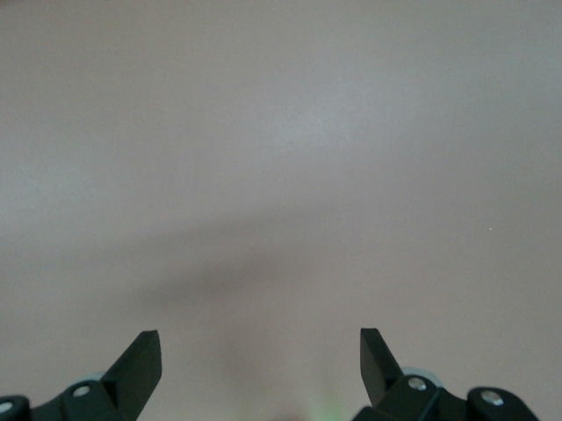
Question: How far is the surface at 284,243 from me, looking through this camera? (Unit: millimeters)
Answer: 656 millimeters

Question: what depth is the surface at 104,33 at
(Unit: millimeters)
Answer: 598 millimeters

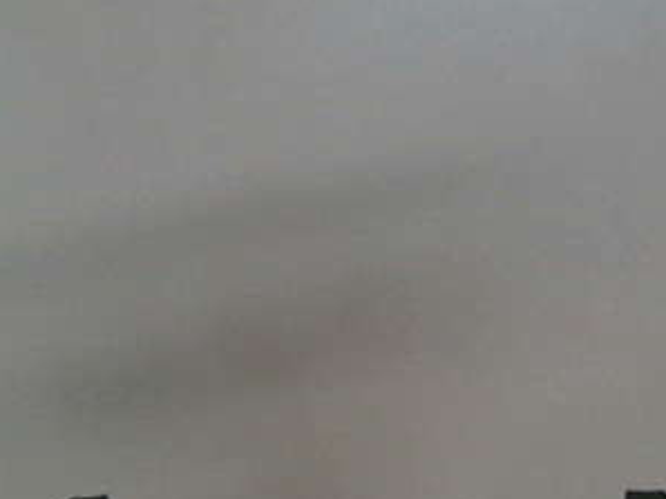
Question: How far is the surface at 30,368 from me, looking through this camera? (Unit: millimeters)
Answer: 707 millimeters

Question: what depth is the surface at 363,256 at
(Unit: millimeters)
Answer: 657 millimeters

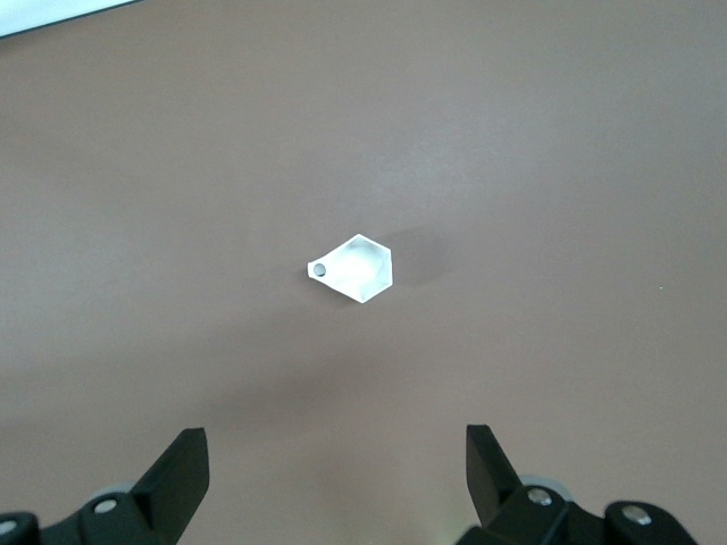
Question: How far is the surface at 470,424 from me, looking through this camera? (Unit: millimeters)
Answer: 669 millimeters

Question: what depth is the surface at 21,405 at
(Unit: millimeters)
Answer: 691 millimeters

